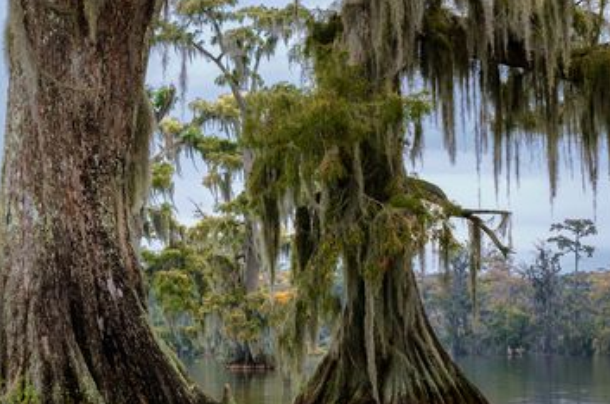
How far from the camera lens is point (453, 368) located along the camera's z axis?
27.3 metres

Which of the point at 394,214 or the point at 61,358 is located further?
the point at 394,214

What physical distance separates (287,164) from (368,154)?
5.29 ft

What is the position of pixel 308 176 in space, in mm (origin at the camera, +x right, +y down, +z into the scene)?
(58, -439, 25986)

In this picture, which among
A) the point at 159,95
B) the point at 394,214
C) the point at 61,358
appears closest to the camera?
the point at 61,358

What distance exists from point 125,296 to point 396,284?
9495mm

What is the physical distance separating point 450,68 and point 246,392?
52.7 feet

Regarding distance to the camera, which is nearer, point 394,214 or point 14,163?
point 14,163

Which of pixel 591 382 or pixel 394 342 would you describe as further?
pixel 591 382

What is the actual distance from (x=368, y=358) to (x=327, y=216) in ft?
8.47

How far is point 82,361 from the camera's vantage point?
1642 centimetres

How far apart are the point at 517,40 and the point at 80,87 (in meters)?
10.2

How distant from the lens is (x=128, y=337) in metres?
17.1

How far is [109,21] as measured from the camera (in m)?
18.1

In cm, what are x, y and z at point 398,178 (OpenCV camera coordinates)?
(165, -42, 2650)

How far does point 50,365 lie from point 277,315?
16376 millimetres

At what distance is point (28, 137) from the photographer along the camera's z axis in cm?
1780

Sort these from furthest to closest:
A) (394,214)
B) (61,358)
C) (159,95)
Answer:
1. (159,95)
2. (394,214)
3. (61,358)

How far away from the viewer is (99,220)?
17.8m

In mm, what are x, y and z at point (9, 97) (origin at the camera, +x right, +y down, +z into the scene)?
(-3687, -1307, 18256)

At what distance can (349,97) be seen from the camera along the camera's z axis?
25745mm

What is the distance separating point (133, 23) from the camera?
18367mm

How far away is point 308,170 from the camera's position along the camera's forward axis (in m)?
25.9
